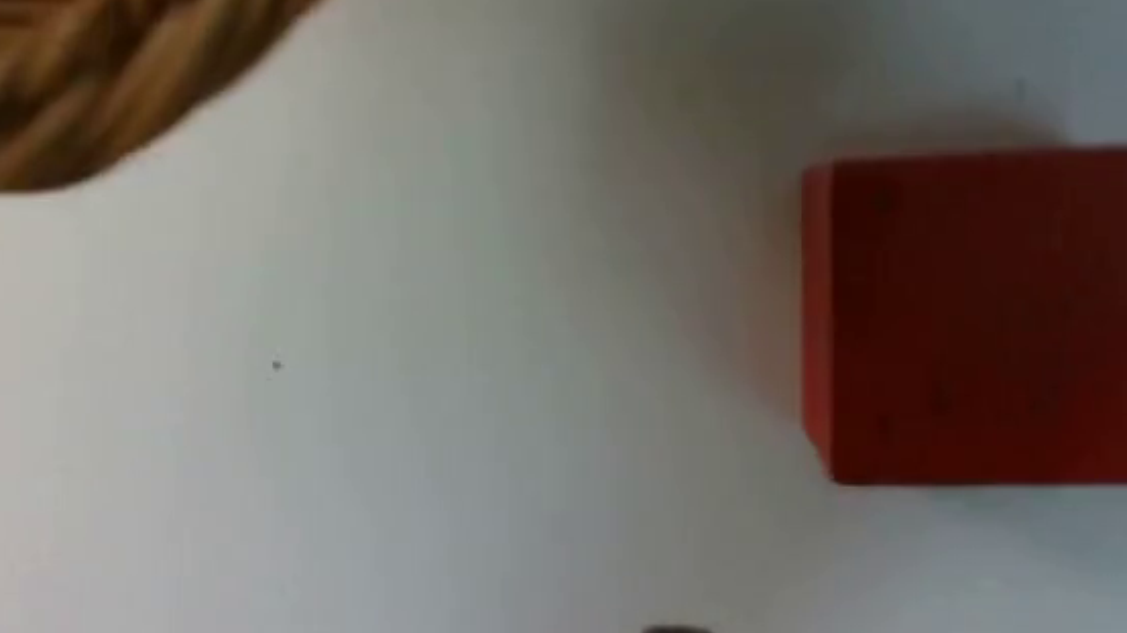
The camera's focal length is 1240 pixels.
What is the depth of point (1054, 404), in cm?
17.5
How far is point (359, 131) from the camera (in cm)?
23.9
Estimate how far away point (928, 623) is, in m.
0.231
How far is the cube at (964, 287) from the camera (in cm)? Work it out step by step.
Physical size ≈ 4.7 cm
Edge pixels: (964, 153), (964, 483)
Size in the image = 483 - 153 = 330 px
Distance = focal length · physical size / size in the image = 1240 · 4.7 / 330 = 17.7 cm
